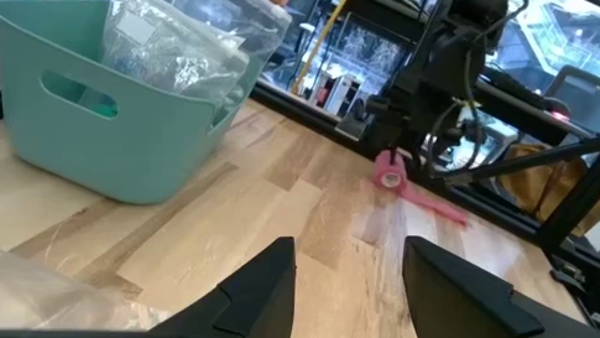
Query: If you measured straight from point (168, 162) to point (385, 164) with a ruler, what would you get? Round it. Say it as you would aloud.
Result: sixteen inches
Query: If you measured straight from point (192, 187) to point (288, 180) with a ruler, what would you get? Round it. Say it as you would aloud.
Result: six inches
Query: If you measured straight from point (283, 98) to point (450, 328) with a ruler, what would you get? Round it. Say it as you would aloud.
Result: thirty inches
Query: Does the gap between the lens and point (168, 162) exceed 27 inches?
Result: nope
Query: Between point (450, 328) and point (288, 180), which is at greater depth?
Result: point (288, 180)
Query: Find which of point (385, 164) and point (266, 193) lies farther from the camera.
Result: point (385, 164)
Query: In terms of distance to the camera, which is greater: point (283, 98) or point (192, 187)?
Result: point (283, 98)
